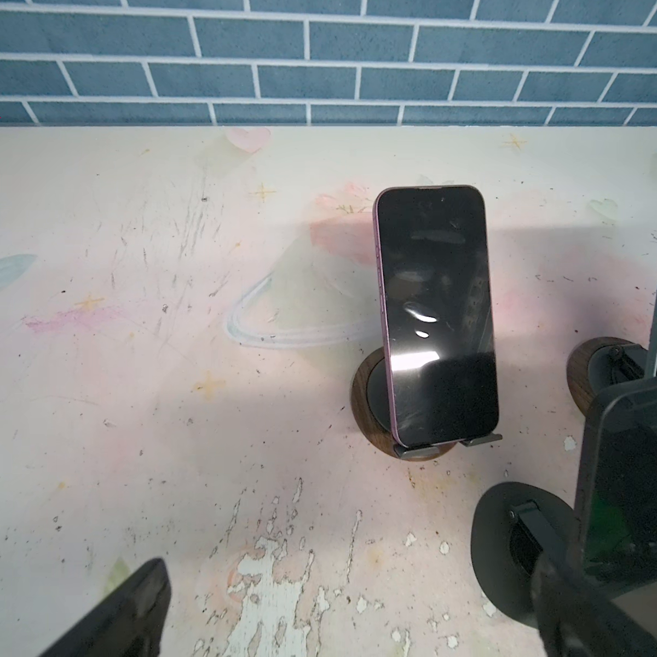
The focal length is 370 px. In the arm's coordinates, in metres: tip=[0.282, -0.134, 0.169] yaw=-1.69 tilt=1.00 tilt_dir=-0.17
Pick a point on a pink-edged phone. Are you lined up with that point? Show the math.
Pink-edged phone: pixel (434, 318)
Where the gripper would land if it went straight down: (322, 585)
Offset right in the image: about 0.062 m
Offset up in the image: about 0.131 m
Image right, in the arm's axes = (cos(yaw), sin(yaw)) = (cos(-1.69), sin(-1.69)) = (-0.119, -0.993)
Image up, in the arm's axes = (-sin(yaw), cos(yaw)) = (0.993, -0.119)
Move = offset right * image right + offset up * image up = 0.062 * (-0.119, -0.993) + 0.131 * (0.993, -0.119) = (0.123, -0.077) m
Goal = tip + move = (0.282, -0.134) + (0.123, -0.077) = (0.405, -0.211) m
Distance to move = sqrt(0.123^2 + (-0.077)^2) = 0.145 m
Lined up (within 0.02 m)? 0.145 >= 0.02, so no
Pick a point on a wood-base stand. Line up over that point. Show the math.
Wood-base stand: pixel (366, 392)
Where the gripper would land if it went straight down: (322, 585)
Offset right in the image: about 0.030 m
Offset up in the image: about 0.122 m
Image right, in the arm's axes = (cos(yaw), sin(yaw)) = (cos(-1.69), sin(-1.69)) = (-0.119, -0.993)
Image up, in the arm's axes = (-sin(yaw), cos(yaw)) = (0.993, -0.119)
Move = offset right * image right + offset up * image up = 0.030 * (-0.119, -0.993) + 0.122 * (0.993, -0.119) = (0.118, -0.044) m
Goal = tip + move = (0.282, -0.134) + (0.118, -0.044) = (0.400, -0.178) m
Distance to move = sqrt(0.118^2 + (-0.044)^2) = 0.126 m
Lined up already (within 0.02 m)? 0.126 >= 0.02, so no
